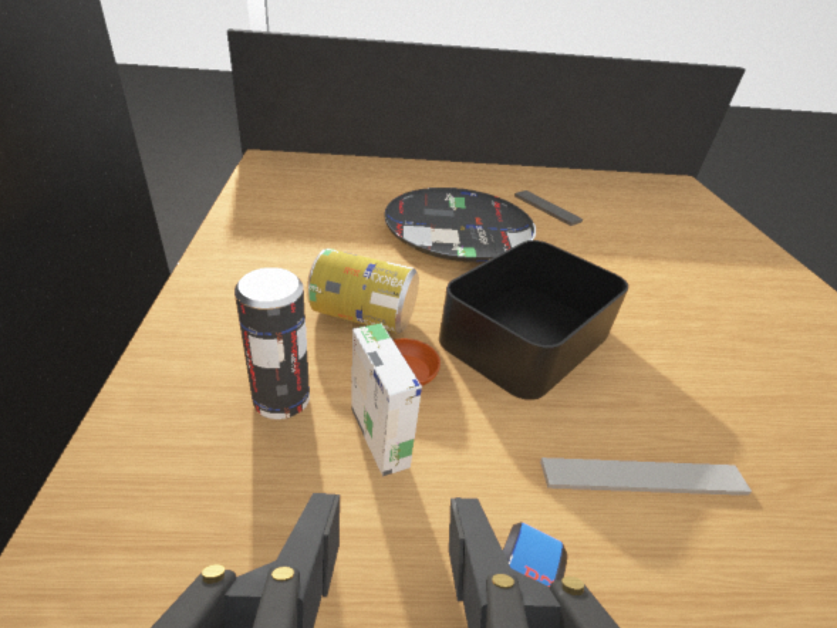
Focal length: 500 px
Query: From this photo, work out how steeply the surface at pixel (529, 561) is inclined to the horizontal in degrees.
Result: 2
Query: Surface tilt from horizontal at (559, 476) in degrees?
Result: 1
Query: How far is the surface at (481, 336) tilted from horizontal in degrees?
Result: 90
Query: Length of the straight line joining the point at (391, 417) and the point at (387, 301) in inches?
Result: 7
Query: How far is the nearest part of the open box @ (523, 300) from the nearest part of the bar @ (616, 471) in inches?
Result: 3
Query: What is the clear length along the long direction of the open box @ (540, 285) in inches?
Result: 7
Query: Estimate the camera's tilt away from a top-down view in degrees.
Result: 53
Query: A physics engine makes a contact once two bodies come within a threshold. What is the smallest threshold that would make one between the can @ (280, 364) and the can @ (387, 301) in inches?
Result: 4
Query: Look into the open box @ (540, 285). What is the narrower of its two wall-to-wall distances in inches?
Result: 5
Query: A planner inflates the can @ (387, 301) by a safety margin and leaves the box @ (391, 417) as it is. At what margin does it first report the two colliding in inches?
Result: 3
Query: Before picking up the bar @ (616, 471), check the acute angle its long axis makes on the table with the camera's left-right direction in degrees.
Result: 2
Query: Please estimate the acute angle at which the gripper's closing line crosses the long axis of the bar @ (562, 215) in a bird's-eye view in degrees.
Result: 53
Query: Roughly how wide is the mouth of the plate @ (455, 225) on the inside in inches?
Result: 9
